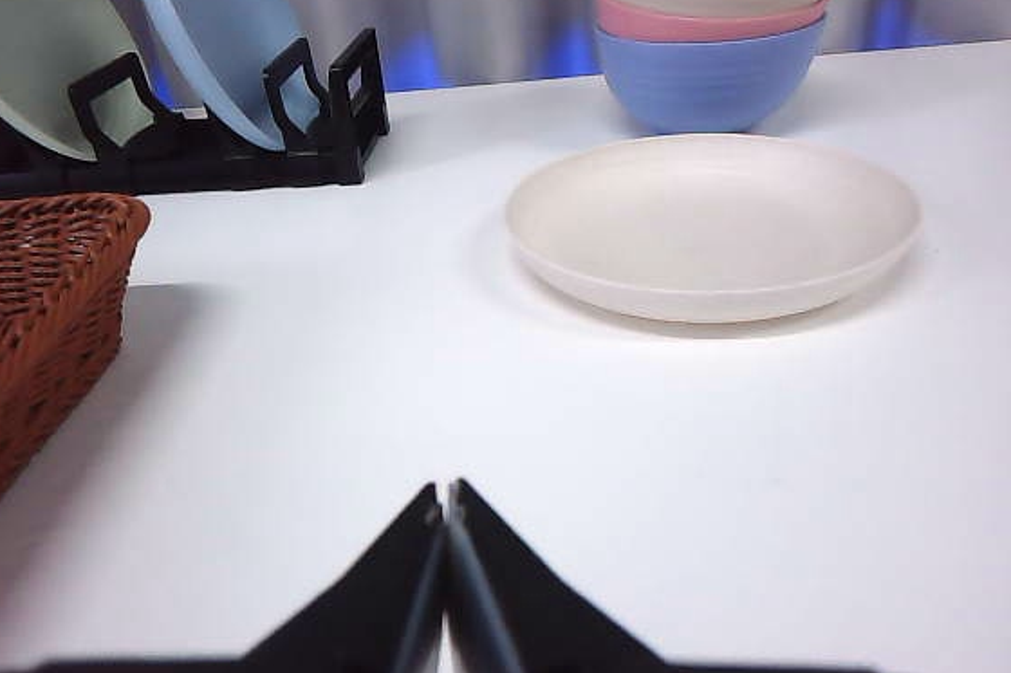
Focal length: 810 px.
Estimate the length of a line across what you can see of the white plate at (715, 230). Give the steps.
True size ~ 19.1 cm
Edge pixels: (511, 229), (918, 229)
Size in pixels = 918 - 511 = 407 px
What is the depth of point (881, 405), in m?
0.311
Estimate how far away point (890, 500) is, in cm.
27.0
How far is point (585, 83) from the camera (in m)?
0.730
